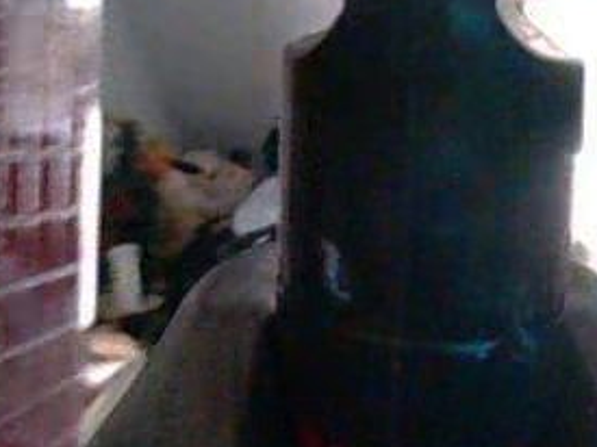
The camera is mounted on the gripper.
I need the depth offset of the point at x=77, y=131 relative to the point at x=506, y=92, please.
67.2 cm, approximately.

Tell me the distance from the viewpoint to the point at x=324, y=215.
6.5 cm or so.

Work out how far the point at x=335, y=402 is from the camera's viewpoint.
6.7 cm.

Work out how far the point at x=515, y=396 is from the camera's viewpoint.
Somewhere near 6.5 cm.

How far back from the lens is the point at x=318, y=226?
The point at x=318, y=226 sits about 6.6 cm away.

Depth estimate for the point at x=385, y=74, please.
The point at x=385, y=74 sits about 6.2 cm away.

What's the 3D distance the point at x=506, y=92 to the point at x=515, y=396?
It's about 2.2 cm.

